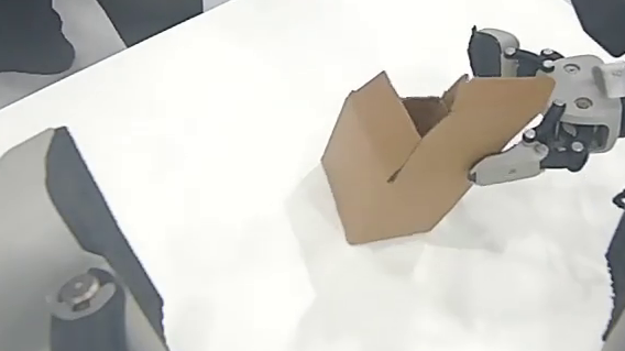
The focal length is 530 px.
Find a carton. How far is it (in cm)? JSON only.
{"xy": [390, 169], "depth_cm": 35.2}
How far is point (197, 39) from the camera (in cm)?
47.9
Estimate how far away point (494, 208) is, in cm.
48.5
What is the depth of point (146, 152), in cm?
38.3
